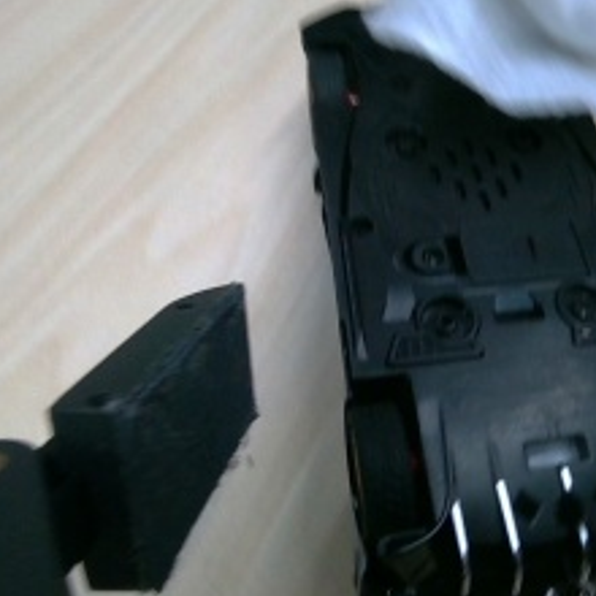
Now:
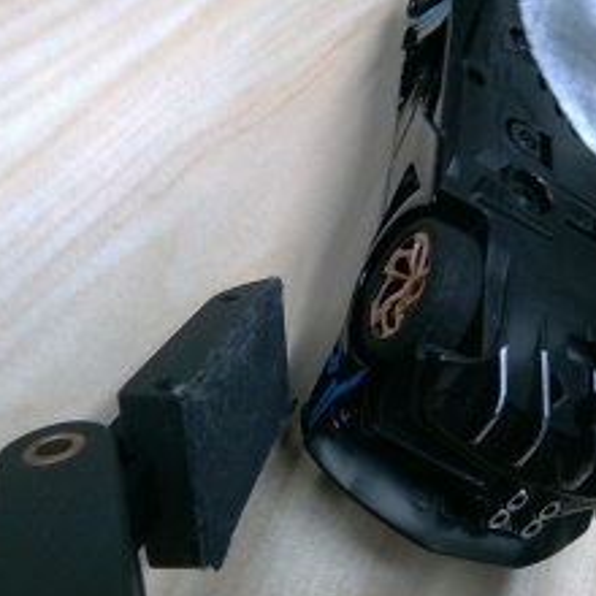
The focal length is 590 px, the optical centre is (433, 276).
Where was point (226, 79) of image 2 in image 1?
[193, 95]
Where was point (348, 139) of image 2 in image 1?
[288, 119]
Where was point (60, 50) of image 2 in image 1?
[80, 101]
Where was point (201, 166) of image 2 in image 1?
[173, 163]
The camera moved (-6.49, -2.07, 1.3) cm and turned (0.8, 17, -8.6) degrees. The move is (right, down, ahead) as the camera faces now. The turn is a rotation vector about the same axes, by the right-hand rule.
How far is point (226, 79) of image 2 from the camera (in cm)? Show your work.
In image 1: (193, 95)
Lens distortion: small
Corrected for the turn = (193, 95) rotated by (-0.8, -17, 8.6) degrees = (-6, 17)
Disparity in x = -6 - 226 = -232 px
Pixels from centre = -6 - 433 = -439 px
Depth = (focal length * move right - pixels from centre * move ahead) / disparity = (590 * (-6.49) - (-439) * 1.3) / (-232) = (-3829.1 - (-570.7)) / (-232) = -3258.4 / (-232) = 14.0 cm
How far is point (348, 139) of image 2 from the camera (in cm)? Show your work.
In image 1: (288, 119)
Lens distortion: small
Corrected for the turn = (288, 119) rotated by (-0.8, -17, 8.6) degrees = (112, 73)
Disparity in x = 112 - 348 = -236 px
Pixels from centre = 112 - 433 = -321 px
Depth = (focal length * move right - pixels from centre * move ahead) / disparity = (590 * (-6.49) - (-321) * 1.3) / (-236) = (-3829.1 - (-417.3)) / (-236) = -3411.8 / (-236) = 14.5 cm
